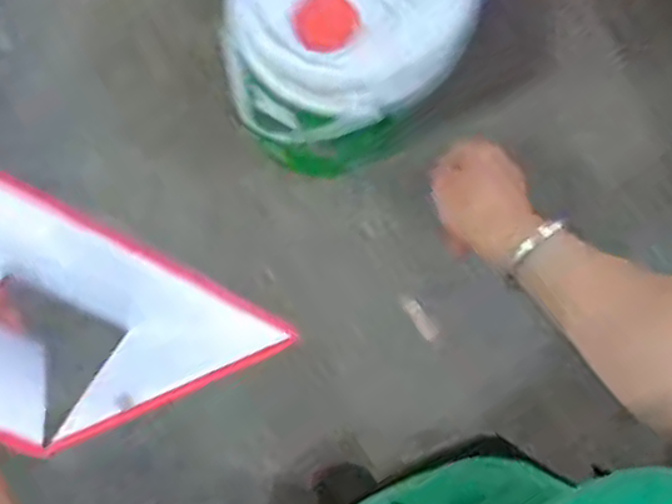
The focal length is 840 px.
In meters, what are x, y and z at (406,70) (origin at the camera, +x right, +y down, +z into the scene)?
(0.086, -0.236, 1.139)

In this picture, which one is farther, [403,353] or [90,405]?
[403,353]

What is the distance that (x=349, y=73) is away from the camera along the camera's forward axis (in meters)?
1.09

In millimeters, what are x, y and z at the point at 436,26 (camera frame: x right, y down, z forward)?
(124, -290, 1134)

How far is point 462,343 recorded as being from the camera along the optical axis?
1.34 metres

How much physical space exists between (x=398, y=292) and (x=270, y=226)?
24.3 centimetres

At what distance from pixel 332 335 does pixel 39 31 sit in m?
0.74

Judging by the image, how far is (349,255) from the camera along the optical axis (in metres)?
1.39

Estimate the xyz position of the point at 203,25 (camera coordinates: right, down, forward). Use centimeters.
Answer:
(-23.0, -38.2, 142.8)

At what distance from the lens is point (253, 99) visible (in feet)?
4.03

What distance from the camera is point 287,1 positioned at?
106.0cm

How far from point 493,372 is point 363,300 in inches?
9.32

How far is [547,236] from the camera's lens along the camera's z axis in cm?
55.2

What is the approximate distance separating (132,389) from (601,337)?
0.29 meters

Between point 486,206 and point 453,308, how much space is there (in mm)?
759

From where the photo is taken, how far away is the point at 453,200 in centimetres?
60.3

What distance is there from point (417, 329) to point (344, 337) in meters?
0.13

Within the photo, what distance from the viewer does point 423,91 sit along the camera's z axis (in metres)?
1.16

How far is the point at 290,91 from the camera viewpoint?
1106 mm
